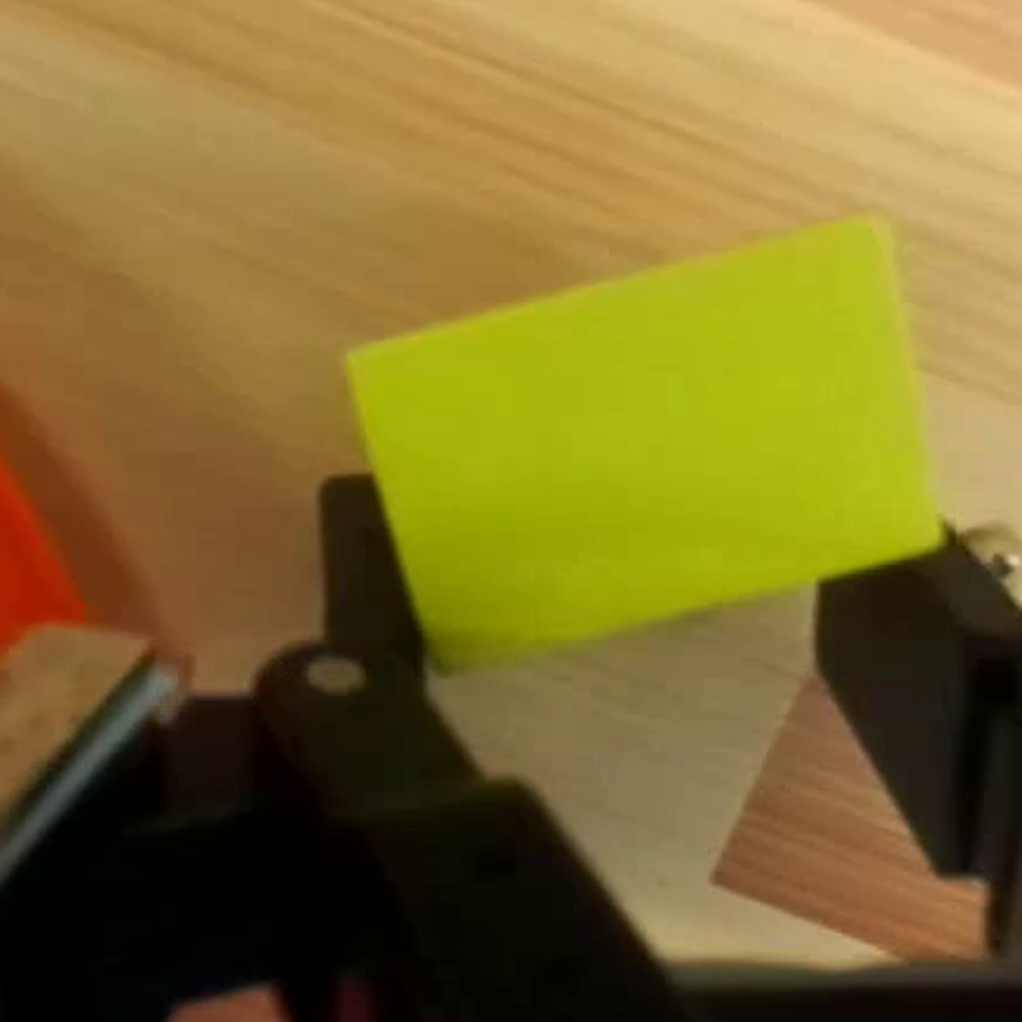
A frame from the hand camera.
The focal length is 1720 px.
<question>Next: overall length of the yellow block located at <643, 434>. [millimeters]</question>
<answer>45 mm.</answer>
<question>What's the range from the camera to the yellow block located at <643, 434> (millimeters)?</question>
<answer>144 mm.</answer>
<question>To grasp the yellow block located at <643, 434>, what opening width is needed (millimeters)?</question>
<answer>28 mm.</answer>
